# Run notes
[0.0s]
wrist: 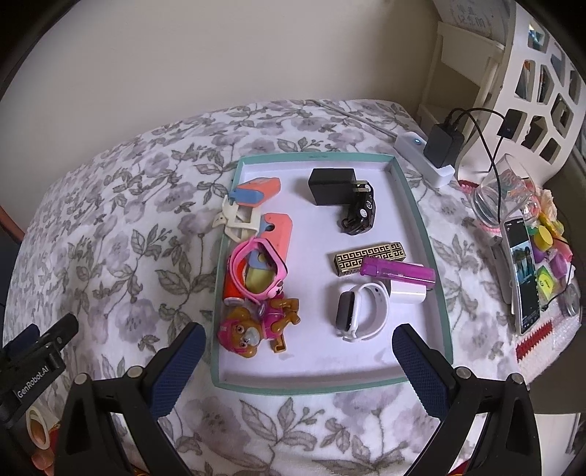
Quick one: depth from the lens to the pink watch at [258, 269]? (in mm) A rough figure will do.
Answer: 228
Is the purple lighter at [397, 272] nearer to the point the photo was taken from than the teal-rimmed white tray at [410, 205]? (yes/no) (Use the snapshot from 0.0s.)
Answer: yes
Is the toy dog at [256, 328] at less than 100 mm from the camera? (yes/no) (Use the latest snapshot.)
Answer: no
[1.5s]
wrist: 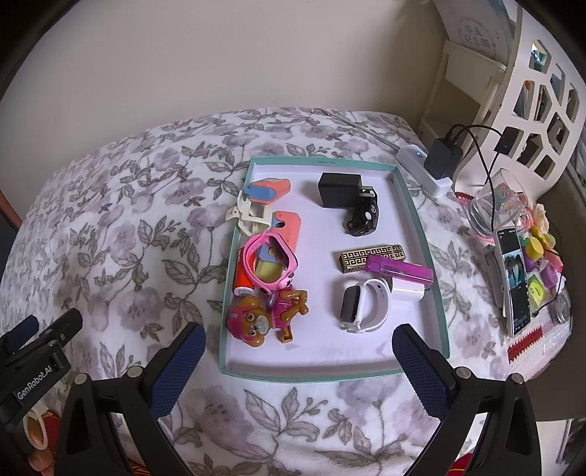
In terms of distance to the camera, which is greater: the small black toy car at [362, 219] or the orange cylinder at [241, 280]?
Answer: small black toy car
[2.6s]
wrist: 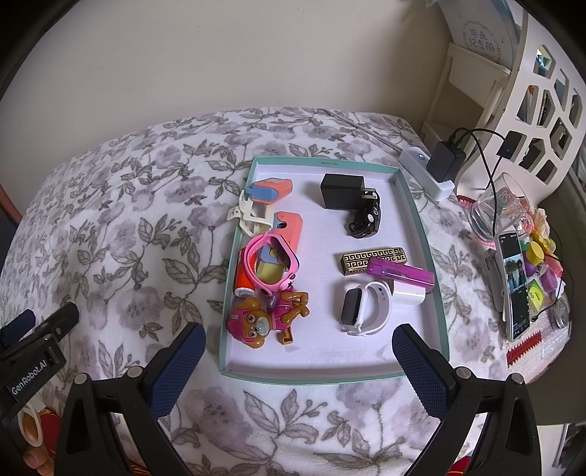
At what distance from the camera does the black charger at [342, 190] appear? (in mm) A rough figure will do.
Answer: 260
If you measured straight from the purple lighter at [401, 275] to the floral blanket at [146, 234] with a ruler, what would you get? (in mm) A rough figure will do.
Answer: 336
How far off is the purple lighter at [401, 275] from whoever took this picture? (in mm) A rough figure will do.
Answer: 214
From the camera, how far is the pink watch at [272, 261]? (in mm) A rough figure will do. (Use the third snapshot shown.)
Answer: 238
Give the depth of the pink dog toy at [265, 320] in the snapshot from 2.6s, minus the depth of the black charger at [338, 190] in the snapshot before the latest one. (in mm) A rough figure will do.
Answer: -69
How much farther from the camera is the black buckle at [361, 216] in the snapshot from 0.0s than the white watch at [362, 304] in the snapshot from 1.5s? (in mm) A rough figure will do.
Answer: 31
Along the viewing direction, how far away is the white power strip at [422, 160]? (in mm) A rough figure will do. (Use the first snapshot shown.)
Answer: 299
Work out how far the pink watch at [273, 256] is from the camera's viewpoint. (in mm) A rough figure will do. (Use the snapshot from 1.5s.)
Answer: 241
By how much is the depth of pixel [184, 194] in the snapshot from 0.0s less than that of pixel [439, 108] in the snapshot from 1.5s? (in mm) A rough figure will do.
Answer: 124
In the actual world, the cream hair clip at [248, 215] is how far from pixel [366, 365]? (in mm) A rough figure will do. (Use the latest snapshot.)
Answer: 200
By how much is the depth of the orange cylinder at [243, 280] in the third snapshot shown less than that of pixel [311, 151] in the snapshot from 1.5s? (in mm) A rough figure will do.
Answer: 150
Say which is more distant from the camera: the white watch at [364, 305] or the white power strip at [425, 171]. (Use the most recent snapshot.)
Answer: white power strip
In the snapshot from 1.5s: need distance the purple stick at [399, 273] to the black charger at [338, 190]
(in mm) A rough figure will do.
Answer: 122
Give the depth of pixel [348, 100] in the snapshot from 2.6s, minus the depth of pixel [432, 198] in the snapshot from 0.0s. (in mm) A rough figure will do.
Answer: 170
